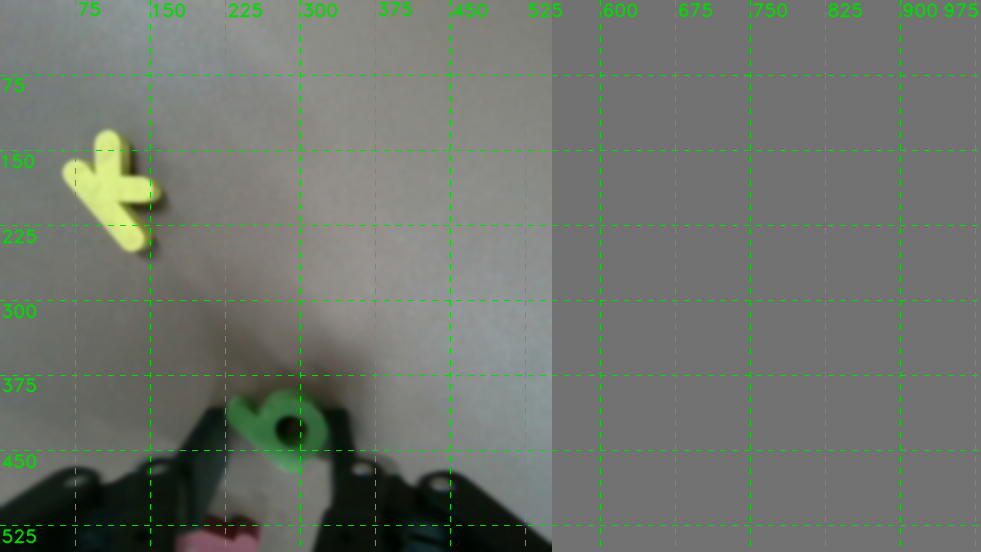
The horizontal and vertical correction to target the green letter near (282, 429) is 3 millimeters right and 13 millimeters up.
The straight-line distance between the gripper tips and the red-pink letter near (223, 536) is 33 millimeters.
